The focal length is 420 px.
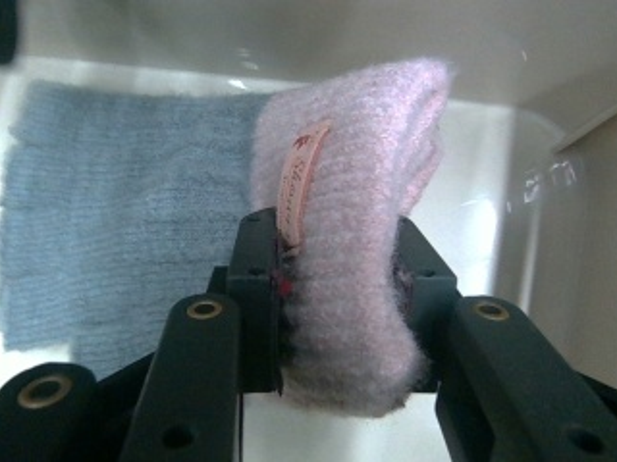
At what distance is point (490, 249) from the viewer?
16.1cm

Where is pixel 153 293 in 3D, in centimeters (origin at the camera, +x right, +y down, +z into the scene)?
(-5.0, 2.0, 13.2)

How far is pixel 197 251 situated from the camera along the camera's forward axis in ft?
0.45

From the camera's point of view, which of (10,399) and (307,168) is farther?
(307,168)

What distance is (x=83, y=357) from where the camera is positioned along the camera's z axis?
5.14 inches

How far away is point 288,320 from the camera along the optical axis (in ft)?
0.30

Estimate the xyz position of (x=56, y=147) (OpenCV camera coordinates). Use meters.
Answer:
(-0.100, -0.033, 0.160)

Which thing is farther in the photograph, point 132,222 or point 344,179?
point 132,222

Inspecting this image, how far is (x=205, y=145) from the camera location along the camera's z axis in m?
0.15

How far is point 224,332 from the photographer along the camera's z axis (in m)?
0.06

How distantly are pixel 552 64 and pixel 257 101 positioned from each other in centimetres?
10.7

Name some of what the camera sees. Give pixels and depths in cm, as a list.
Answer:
- folded pink knit glove [357, 222]: 9.1 cm
- blue-grey knit glove [116, 222]: 14.6 cm

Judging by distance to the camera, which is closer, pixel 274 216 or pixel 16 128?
pixel 274 216

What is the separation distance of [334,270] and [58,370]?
0.178 feet

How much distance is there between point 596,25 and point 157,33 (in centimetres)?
16.0

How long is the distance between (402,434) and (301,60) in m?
0.14

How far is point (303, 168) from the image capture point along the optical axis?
103mm

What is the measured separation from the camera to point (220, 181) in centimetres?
14.5
